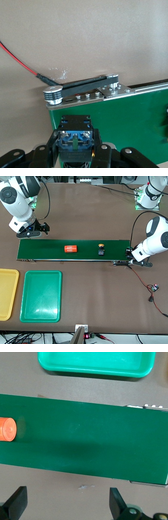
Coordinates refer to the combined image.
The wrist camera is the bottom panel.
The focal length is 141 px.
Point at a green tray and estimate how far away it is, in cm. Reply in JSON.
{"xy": [96, 361], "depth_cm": 32.5}
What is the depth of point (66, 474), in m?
0.378
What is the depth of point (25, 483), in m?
0.391
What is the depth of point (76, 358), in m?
0.327
